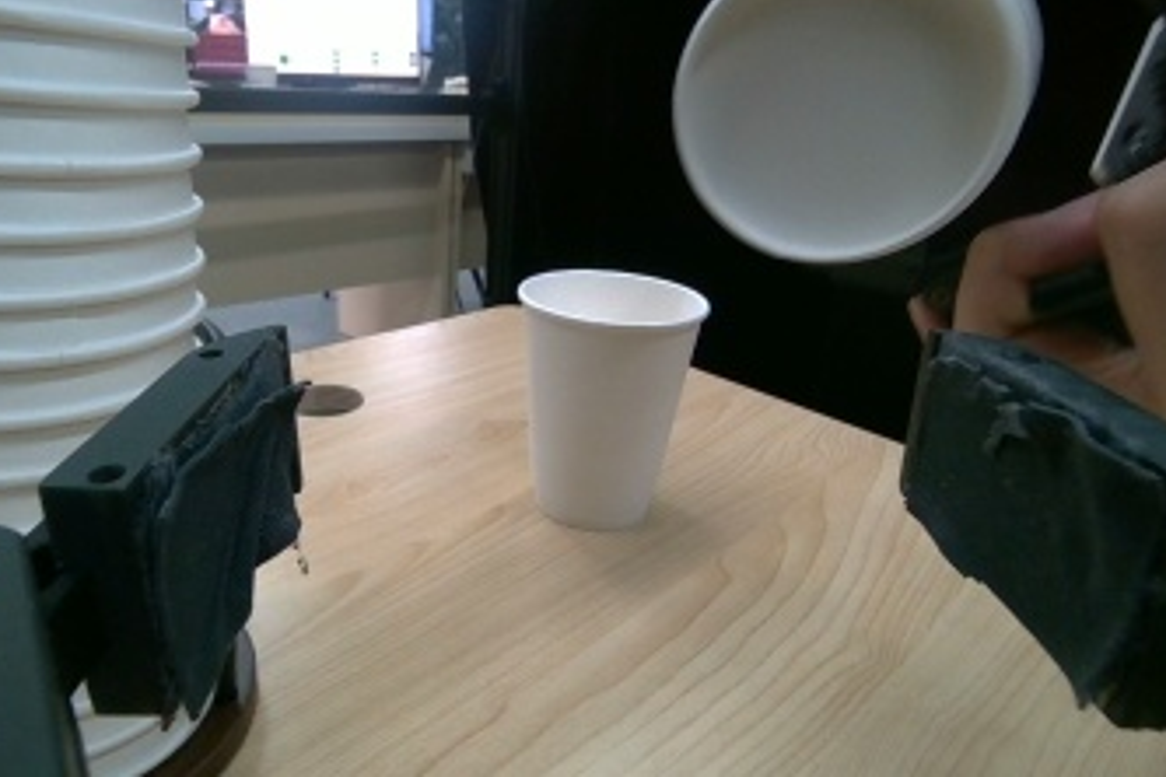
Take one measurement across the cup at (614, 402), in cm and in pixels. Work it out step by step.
Actual size ≈ 12.7 cm
Endpoints: (614, 274), (614, 526)
Apparent size = 526 - 274 = 252 px
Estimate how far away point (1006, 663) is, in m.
0.296
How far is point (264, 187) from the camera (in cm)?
165.7
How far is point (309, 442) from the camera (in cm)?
43.1
